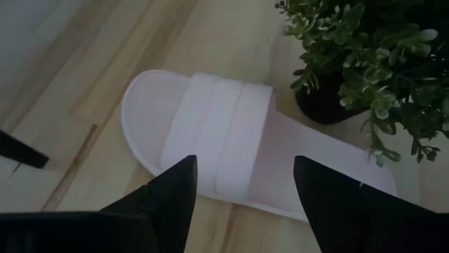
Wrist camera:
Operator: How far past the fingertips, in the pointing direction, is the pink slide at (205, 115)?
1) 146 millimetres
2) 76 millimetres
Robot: 2)
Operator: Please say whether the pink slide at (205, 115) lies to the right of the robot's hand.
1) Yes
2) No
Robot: 2)
